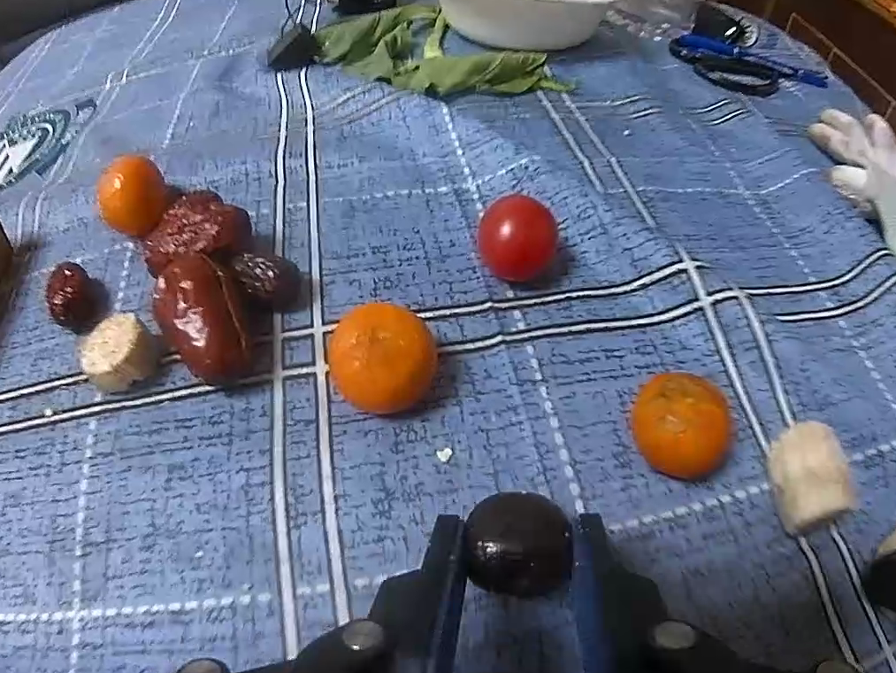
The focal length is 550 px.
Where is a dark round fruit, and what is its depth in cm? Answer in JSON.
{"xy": [516, 532], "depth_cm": 11.1}
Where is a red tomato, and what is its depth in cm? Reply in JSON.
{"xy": [516, 228], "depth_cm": 17.8}
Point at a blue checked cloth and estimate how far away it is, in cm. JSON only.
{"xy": [103, 540], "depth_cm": 12.2}
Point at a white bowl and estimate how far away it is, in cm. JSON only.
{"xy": [516, 1], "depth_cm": 26.3}
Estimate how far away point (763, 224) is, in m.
0.237
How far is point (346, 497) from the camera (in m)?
0.143
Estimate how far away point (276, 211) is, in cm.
20.0
